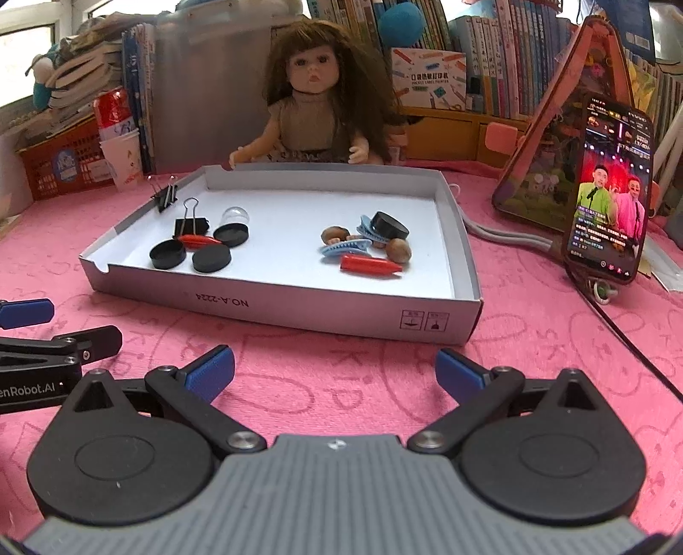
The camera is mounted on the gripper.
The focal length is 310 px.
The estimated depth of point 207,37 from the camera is 395 millimetres.
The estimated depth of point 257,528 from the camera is 34 millimetres.
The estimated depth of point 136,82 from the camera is 410 millimetres.
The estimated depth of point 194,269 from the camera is 245 millimetres.
